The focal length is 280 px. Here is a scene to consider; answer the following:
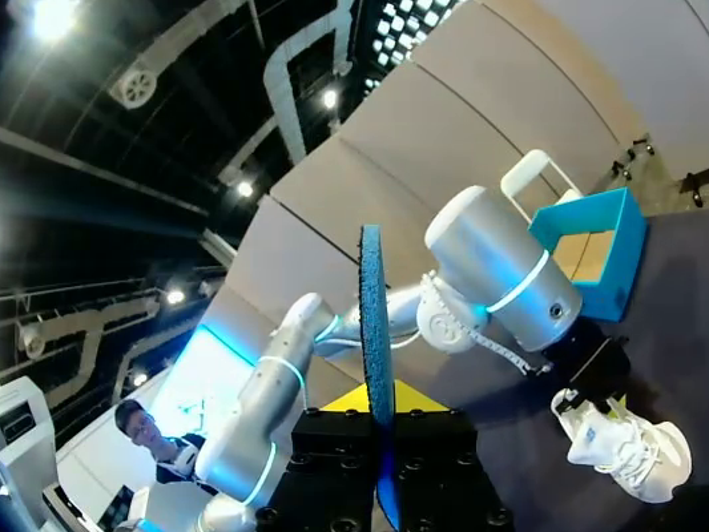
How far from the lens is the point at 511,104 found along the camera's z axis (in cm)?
157.1

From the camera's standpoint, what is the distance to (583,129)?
4.754ft

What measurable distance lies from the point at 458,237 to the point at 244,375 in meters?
1.976

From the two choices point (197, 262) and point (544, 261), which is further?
point (197, 262)

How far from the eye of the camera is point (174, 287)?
6110 mm

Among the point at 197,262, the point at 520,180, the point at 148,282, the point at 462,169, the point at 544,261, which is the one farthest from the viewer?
the point at 197,262

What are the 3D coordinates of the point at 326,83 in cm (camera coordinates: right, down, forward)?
(-72.1, -401.6, 521.2)

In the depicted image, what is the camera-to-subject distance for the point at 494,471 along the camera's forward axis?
0.446m

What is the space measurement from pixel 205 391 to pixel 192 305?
5.450m

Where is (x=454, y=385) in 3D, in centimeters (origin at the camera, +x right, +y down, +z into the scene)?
(32.3, 39.4, 82.4)

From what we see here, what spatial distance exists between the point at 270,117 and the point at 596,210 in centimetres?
618.5

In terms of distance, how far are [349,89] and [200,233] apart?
470.1 centimetres

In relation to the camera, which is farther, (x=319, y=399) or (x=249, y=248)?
(x=319, y=399)

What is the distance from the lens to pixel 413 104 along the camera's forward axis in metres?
1.735

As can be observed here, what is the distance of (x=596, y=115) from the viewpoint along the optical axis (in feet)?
4.413

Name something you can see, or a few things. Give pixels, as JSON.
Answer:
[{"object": "insole", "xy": [375, 311]}, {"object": "shoe", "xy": [619, 446]}]

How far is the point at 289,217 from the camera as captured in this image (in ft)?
5.465

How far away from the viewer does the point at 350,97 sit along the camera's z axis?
211.36 inches
